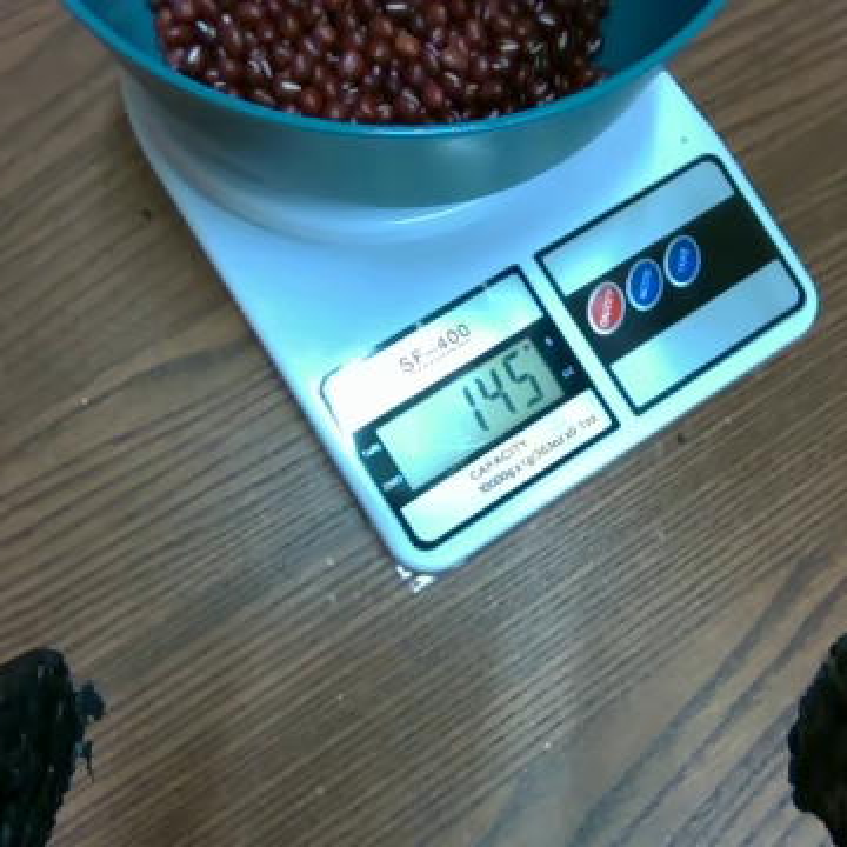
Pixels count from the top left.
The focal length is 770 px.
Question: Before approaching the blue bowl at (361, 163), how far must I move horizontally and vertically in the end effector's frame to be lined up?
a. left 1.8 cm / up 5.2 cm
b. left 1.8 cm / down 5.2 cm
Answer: a

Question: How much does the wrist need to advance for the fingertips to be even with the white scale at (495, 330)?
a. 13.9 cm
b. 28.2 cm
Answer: a

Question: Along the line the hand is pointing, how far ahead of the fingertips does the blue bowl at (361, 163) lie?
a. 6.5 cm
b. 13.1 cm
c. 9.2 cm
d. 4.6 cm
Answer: c

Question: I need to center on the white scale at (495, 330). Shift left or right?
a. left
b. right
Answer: b

